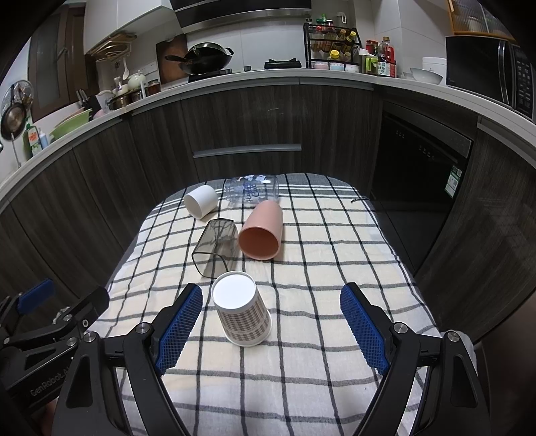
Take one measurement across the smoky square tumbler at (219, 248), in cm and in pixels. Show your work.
Actual span ≈ 11.5 cm
Edge pixels: (205, 277), (233, 220)
Span in the image = sqrt((233 - 205)^2 + (277 - 220)^2) = 64 px
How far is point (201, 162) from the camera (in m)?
1.077
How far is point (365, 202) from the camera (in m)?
0.485
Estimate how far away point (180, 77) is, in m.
1.142
